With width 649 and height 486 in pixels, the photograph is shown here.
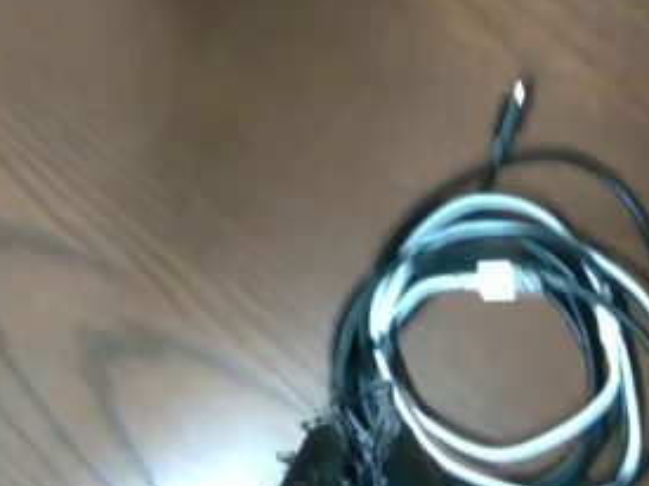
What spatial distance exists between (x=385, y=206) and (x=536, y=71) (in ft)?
0.30

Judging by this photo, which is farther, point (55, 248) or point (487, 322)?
point (55, 248)

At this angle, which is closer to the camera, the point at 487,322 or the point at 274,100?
the point at 487,322

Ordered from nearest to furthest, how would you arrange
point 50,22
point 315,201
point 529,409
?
point 529,409, point 315,201, point 50,22

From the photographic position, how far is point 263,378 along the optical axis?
13.54 inches

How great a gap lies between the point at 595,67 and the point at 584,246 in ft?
0.27

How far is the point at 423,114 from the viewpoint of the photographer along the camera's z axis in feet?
1.15

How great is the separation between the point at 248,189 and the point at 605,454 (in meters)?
0.19

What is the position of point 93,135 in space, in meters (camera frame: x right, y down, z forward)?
(-0.111, -0.052, 0.371)

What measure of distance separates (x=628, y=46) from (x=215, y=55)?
0.630 ft

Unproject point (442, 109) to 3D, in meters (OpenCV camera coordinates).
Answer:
(0.054, -0.061, 0.349)

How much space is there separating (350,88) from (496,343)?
0.13 m

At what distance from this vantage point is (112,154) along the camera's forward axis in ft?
1.21

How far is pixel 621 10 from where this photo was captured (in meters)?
0.34

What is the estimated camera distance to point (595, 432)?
31.9cm

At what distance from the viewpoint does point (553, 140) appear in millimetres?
340

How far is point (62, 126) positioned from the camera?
0.37m

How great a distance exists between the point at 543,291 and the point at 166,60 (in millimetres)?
208

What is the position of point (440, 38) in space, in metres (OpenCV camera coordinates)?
(0.054, -0.095, 0.354)

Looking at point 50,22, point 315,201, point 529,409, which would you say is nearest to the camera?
point 529,409

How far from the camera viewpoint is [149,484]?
1.132ft

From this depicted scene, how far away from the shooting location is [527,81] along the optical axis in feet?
1.13
